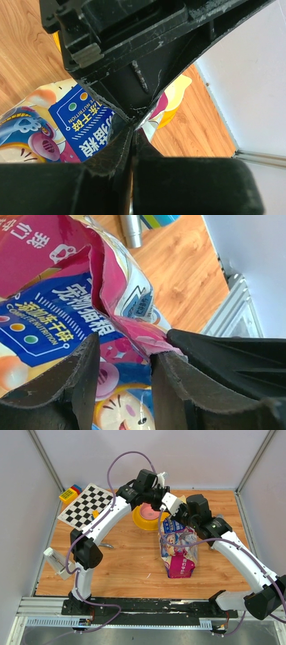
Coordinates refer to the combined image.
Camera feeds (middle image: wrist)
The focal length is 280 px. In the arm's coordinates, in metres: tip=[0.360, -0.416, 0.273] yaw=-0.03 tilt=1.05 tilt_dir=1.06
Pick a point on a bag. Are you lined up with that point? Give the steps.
Bag: pixel (42, 301)
Going straight down, the gripper lands at: (50, 326)
Error right in the image ≈ -0.010 m
Error up in the image ≈ 0.021 m
Image right, in the arm's axes = (cos(yaw), sin(yaw)) = (cos(-0.03), sin(-0.03)) = (1.000, -0.030)
Image up, in the arm's axes = (-sin(yaw), cos(yaw)) = (0.030, 1.000)
Move = error right · image right + error up · image up = -0.010 · (1.000, -0.030) + 0.021 · (0.030, 1.000) = (-0.009, 0.021) m
New position = tip + move = (0.360, -0.416) + (-0.009, 0.021) = (0.351, -0.395) m
Distance to move = √((-0.009)² + 0.021²) = 0.023 m
Lined up (within 0.02 m)? 0.023 ≥ 0.02, so no
